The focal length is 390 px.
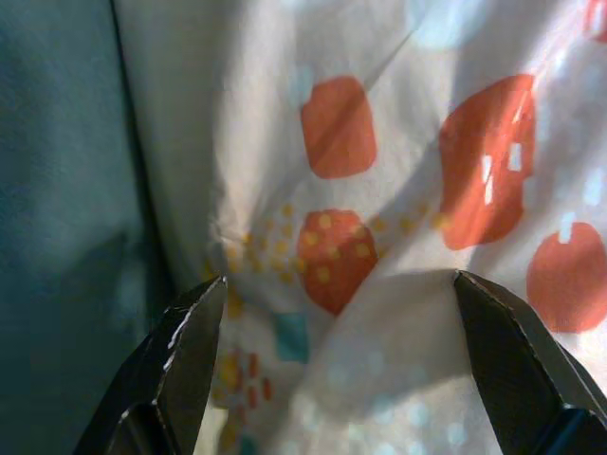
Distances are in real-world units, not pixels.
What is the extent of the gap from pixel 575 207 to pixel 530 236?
15 millimetres

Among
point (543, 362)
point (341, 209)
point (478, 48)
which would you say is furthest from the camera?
point (341, 209)

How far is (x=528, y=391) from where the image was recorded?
7.6cm

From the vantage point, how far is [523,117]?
99 mm

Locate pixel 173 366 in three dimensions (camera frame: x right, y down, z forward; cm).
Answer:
(-2.6, 2.8, 7.6)

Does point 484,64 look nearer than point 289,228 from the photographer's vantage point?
Yes

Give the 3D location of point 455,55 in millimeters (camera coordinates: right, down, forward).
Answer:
(39, -44, 99)

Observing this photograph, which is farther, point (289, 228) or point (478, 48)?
point (289, 228)

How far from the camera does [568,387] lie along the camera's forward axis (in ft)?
0.228

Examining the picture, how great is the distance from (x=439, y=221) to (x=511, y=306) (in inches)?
1.14

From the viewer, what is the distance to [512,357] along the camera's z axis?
0.267 ft

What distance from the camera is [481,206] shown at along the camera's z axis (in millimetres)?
103

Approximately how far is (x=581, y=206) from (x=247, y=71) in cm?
10.1

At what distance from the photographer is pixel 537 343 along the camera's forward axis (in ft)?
0.253

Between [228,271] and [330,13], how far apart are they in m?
0.083

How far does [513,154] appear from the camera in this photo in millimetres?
100

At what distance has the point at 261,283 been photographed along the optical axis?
0.122 metres

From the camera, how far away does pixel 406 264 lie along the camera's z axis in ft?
0.355

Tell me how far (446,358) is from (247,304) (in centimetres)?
6.2

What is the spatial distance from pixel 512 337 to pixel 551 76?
0.075 m

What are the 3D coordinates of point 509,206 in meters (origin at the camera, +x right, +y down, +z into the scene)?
(0.055, -0.005, 0.103)

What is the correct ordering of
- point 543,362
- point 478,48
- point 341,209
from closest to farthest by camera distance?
point 543,362, point 478,48, point 341,209
